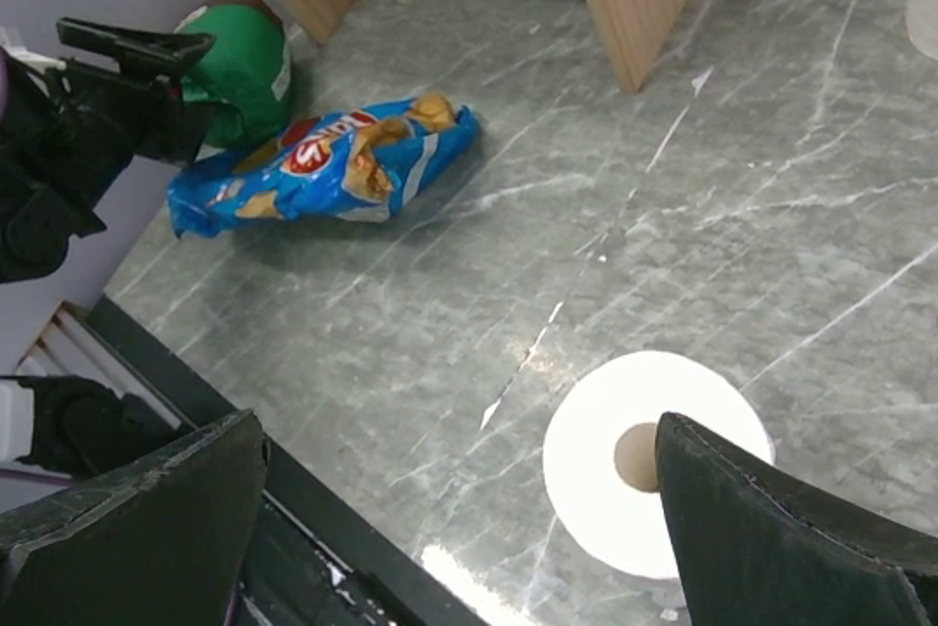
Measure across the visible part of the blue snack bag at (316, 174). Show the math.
Physical size ≈ 28.6 cm
Opposite edges: (170, 206), (471, 142)
Apparent size = √((471 − 170)² + (206 − 142)²) = 308 px
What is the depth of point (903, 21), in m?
0.474
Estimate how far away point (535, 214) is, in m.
0.545
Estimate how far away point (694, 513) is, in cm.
12.2
